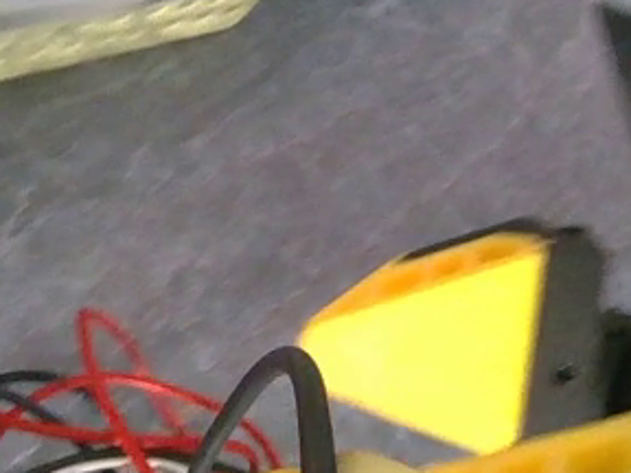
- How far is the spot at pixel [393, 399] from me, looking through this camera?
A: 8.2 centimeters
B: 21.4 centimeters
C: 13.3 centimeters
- B: 21.4 centimeters
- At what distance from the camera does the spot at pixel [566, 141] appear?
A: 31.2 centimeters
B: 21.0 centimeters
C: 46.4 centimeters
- C: 46.4 centimeters
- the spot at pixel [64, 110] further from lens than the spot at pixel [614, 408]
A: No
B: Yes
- B: Yes
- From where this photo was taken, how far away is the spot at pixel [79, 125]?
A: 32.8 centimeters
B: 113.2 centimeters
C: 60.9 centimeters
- A: 32.8 centimeters
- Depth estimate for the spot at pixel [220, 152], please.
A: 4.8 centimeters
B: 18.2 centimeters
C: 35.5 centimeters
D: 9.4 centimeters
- C: 35.5 centimeters
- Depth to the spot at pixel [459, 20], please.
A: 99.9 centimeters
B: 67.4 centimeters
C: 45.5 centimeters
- C: 45.5 centimeters
